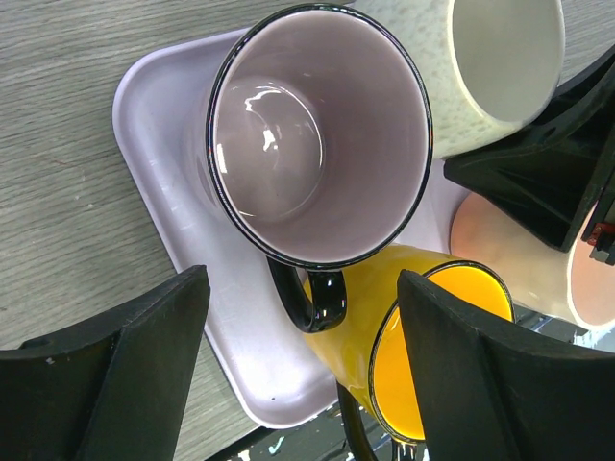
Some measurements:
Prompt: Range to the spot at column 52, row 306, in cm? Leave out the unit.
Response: 17.6

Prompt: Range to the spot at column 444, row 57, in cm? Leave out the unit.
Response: 14.7

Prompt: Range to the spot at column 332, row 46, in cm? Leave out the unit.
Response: 14.6

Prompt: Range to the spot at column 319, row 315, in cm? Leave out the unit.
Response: 15.2

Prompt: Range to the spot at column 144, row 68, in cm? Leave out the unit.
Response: 16.8

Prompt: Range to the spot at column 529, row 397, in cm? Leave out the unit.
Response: 6.1

